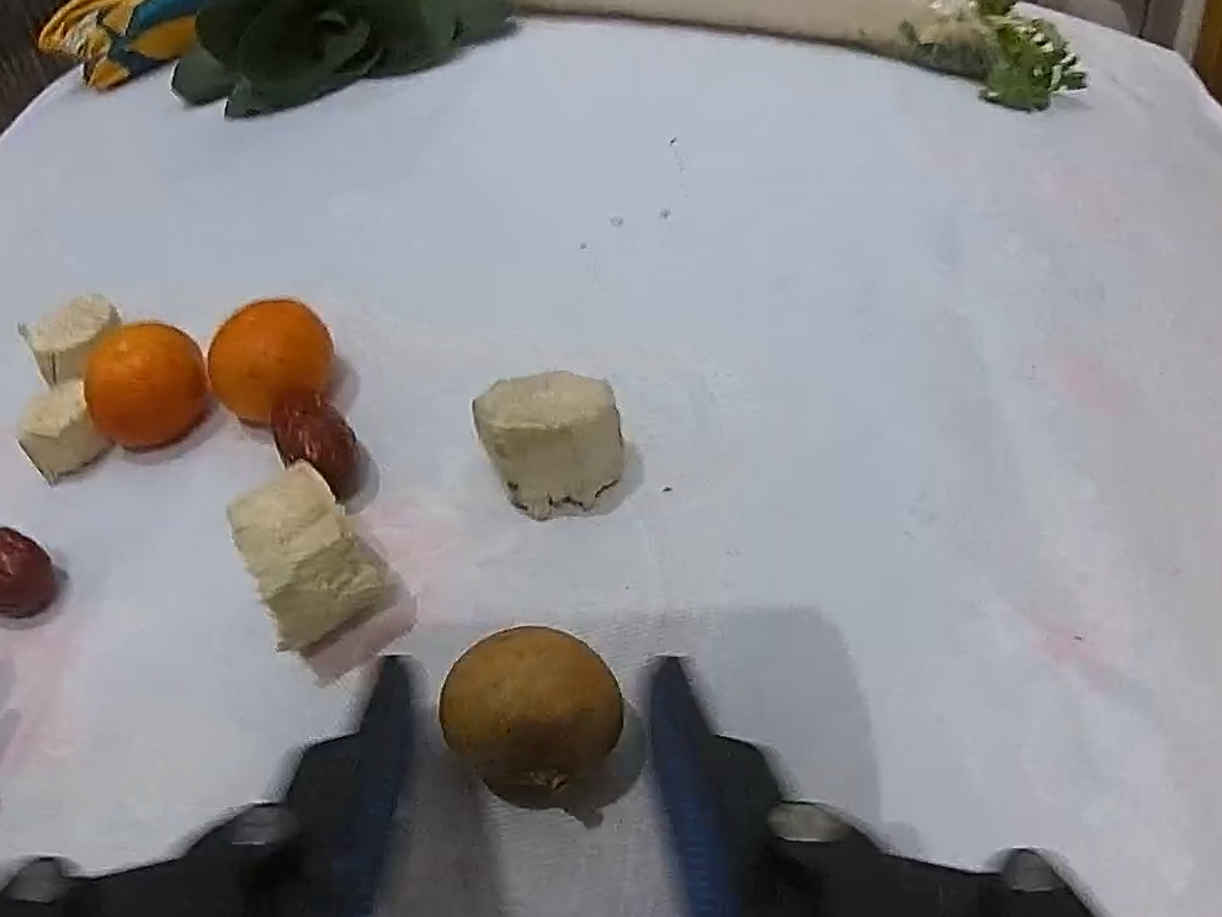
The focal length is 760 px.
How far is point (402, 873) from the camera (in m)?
0.115
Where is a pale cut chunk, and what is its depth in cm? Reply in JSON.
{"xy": [554, 444], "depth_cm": 14.4}
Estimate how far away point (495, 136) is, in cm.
26.8
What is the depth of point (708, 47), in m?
0.308
